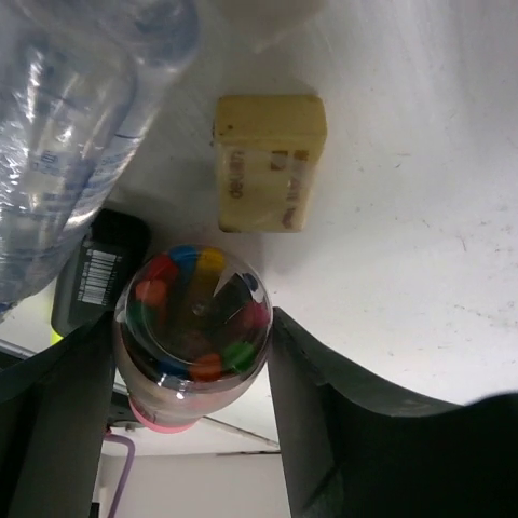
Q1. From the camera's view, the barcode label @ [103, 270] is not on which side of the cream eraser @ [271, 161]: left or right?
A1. Right.

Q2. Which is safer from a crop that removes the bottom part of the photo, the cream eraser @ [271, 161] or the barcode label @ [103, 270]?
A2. The cream eraser.

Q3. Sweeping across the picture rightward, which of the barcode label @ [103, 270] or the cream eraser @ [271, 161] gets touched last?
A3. The cream eraser.

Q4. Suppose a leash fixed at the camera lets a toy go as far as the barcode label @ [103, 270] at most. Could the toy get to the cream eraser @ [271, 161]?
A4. Yes.

